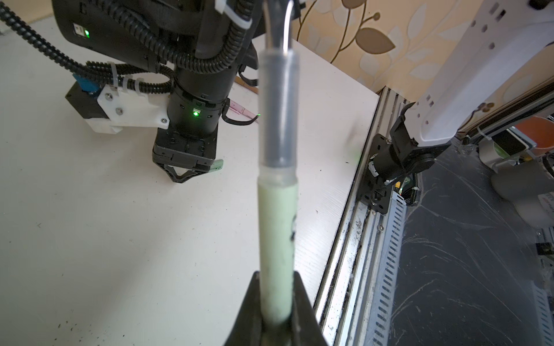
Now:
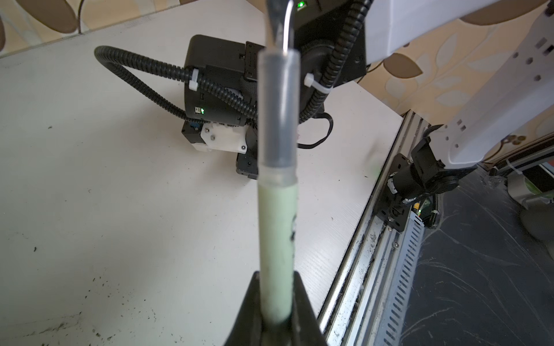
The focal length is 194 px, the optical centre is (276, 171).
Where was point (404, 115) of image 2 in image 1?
[380, 92]
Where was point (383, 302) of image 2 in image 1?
[373, 287]
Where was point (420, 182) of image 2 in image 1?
[398, 162]
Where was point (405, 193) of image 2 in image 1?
[386, 175]
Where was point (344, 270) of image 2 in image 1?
[333, 262]
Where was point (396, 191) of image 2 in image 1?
[377, 174]
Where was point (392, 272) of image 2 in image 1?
[379, 255]
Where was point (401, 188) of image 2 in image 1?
[382, 170]
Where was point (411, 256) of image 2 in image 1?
[396, 236]
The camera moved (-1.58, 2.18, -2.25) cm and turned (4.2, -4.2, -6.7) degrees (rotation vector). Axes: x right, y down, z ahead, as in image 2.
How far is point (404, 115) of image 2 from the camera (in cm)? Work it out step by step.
In image 1: (380, 92)
Lens distortion: small
Without the rotation = (380, 92) rotated by (-4.2, 4.2, 6.7) degrees = (404, 119)
Shift in y = 119 − 115 = 4 px, too small to triangulate
Depth ≈ 64.0 cm
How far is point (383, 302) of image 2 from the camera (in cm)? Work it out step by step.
In image 1: (373, 287)
Lens distortion: small, but non-square pixels can throw off triangulation
Depth ≈ 33.4 cm
